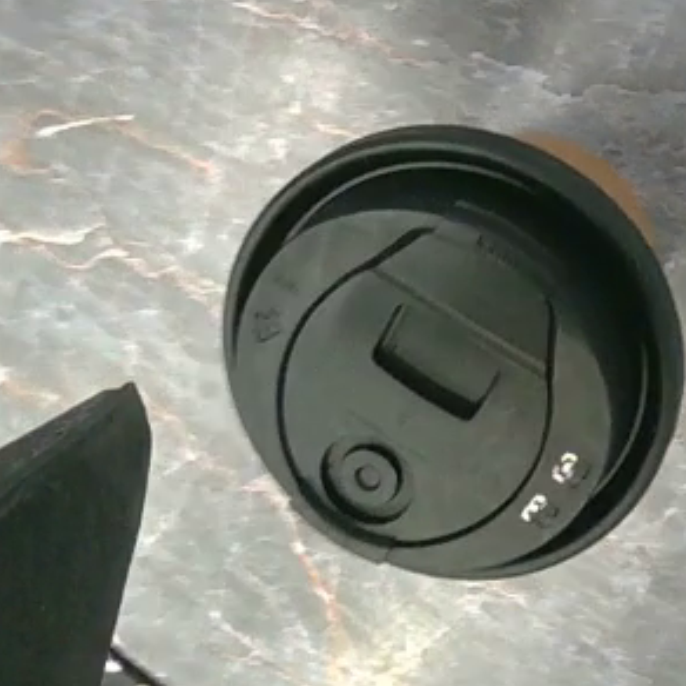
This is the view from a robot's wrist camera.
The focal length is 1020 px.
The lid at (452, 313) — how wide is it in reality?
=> Looks like 82 millimeters.
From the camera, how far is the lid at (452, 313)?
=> Around 172 millimeters.
